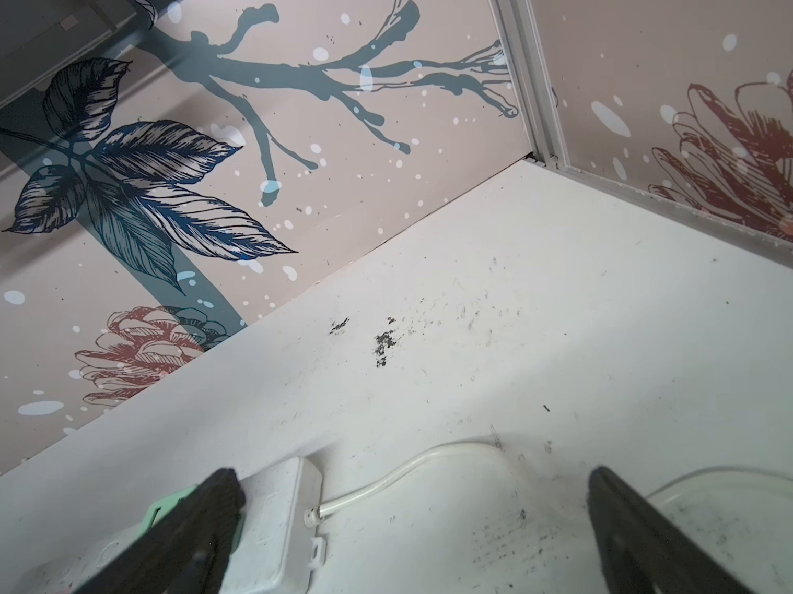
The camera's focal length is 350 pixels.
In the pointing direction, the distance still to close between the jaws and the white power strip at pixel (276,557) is 6.1 centimetres.
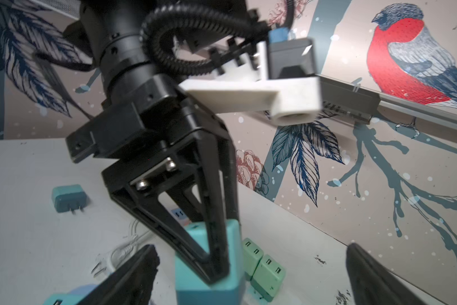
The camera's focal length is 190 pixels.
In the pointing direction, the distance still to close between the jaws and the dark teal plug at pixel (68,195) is 21.3 centimetres.
